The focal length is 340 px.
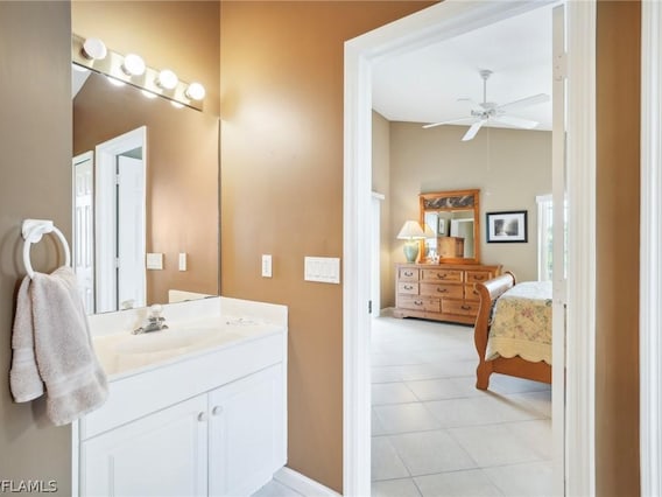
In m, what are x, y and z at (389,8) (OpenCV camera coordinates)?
(0.25, -1.02, 1.45)

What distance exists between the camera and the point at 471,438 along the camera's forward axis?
2.19 meters

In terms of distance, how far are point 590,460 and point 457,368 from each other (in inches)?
98.6

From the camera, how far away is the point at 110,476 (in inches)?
45.2

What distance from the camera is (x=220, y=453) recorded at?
4.79ft

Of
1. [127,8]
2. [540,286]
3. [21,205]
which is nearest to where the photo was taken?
[21,205]

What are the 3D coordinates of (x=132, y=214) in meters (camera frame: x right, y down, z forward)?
(-0.99, -0.17, 1.77)

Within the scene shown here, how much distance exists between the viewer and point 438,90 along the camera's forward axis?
166 inches

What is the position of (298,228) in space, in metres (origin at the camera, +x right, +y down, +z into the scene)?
(-0.16, -0.10, 1.73)

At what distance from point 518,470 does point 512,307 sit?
1.29 meters

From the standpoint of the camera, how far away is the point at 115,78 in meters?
1.65

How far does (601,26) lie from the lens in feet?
3.30

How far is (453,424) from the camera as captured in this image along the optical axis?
7.73 ft

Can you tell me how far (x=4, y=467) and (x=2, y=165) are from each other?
76cm

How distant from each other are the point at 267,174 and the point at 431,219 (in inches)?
176

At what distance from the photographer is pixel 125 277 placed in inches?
67.4

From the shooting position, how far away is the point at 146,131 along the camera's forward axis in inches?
71.5

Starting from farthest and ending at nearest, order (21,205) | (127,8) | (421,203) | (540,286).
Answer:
(421,203) > (540,286) > (127,8) > (21,205)

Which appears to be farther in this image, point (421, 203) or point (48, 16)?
point (421, 203)

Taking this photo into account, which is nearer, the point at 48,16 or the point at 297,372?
the point at 48,16

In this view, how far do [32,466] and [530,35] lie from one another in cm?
392

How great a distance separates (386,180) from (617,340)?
536 centimetres

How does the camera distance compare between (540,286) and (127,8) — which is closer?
(127,8)
